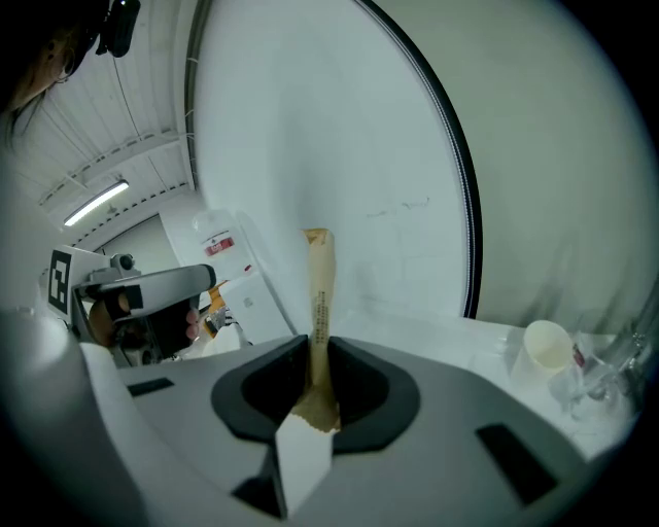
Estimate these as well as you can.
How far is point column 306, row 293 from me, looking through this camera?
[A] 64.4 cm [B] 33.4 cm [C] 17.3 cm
[A] 64.4 cm
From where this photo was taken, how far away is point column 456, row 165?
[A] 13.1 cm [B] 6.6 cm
[A] 13.1 cm
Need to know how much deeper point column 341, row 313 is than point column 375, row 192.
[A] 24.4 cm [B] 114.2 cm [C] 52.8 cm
[A] 24.4 cm
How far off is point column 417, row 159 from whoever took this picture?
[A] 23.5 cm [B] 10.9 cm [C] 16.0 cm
[C] 16.0 cm
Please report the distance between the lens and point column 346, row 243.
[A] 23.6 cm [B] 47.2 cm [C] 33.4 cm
[C] 33.4 cm
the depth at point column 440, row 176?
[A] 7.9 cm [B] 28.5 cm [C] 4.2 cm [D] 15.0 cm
[D] 15.0 cm
